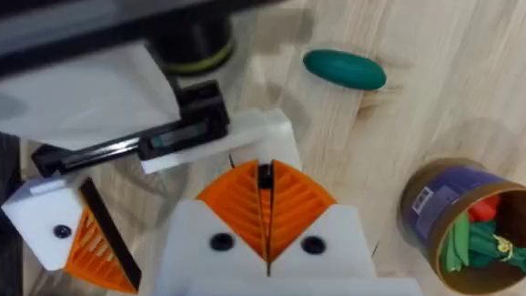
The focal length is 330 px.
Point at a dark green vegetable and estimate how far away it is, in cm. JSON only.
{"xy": [344, 67], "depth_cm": 33.4}
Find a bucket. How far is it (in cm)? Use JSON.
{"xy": [429, 209], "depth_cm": 37.3}
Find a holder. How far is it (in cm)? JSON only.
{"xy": [260, 132], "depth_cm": 18.3}
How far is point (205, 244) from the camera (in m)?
0.15
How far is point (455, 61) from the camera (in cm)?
37.7
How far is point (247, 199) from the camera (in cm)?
18.0
